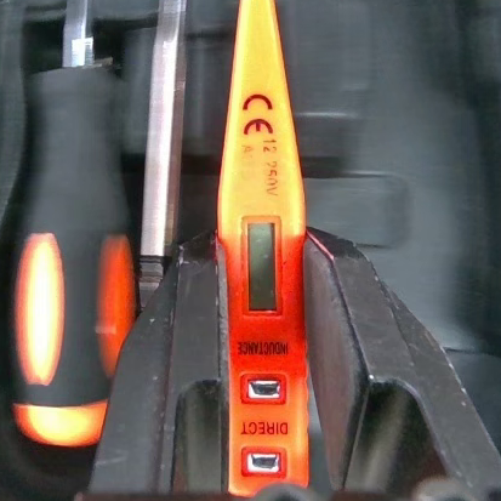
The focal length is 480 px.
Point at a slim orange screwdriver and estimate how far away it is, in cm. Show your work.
Position in the image: (257, 208)
Endpoints: (217, 229), (306, 228)
Apparent size = sqrt((306 - 217)^2 + (229 - 228)^2) = 89 px
Physical size: about 1.7 cm
Distance = focal length * physical size / apparent size = 480 * 1.7 / 89 = 9.2 cm
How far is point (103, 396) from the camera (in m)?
0.096
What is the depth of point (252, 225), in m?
0.093
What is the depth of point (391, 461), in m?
0.062
